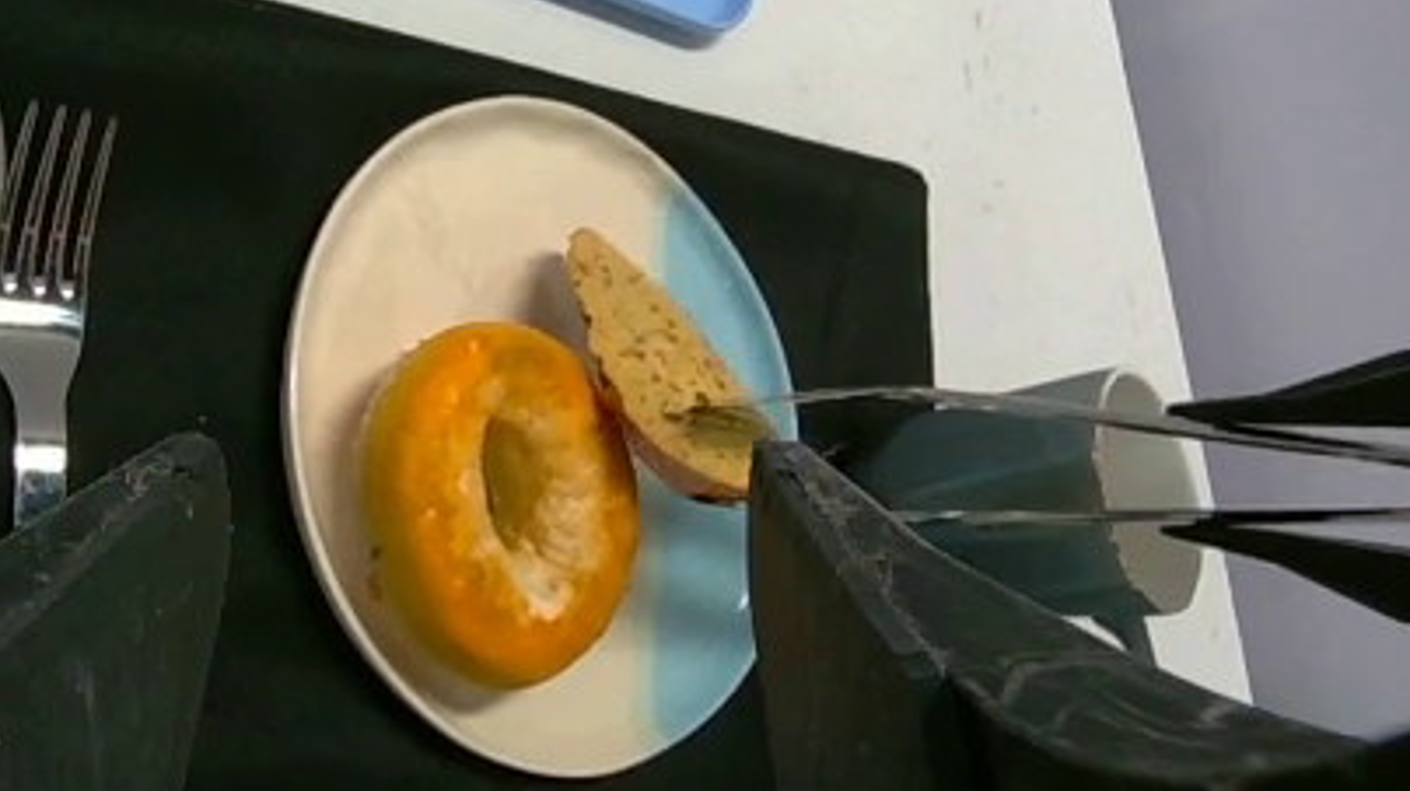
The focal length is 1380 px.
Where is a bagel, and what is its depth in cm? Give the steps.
Location: (498, 474)
Endpoints: (483, 323), (522, 685)
Size in the image = sqrt((522 - 483)**2 + (685 - 323)**2) = 364 px
Physical size ~ 9.6 cm
Depth = focal length * physical size / size in the image = 1380 * 9.6 / 364 = 36.4 cm
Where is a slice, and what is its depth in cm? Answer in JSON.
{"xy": [652, 355], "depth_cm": 40.2}
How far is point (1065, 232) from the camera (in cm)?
71.6
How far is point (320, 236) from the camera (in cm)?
37.7
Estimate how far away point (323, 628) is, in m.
0.36
